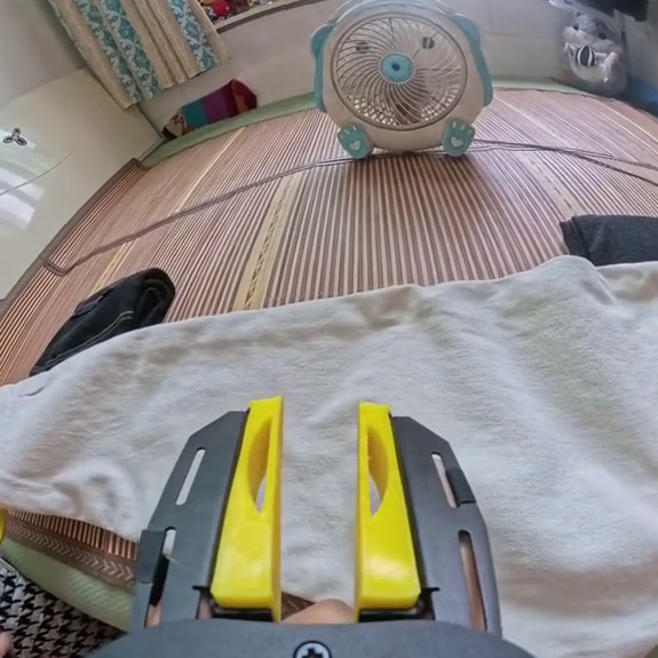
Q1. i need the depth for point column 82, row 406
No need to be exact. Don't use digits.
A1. twenty-eight centimetres

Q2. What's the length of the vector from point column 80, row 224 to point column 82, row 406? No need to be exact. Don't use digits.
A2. ninety-five centimetres

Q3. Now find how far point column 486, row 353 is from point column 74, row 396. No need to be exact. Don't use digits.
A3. forty-one centimetres

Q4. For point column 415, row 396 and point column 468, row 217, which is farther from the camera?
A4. point column 468, row 217

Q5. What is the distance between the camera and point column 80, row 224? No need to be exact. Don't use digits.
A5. eighty-nine centimetres

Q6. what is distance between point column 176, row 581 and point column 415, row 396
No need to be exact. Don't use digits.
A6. twenty-one centimetres

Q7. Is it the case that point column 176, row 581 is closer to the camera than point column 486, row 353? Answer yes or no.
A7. yes

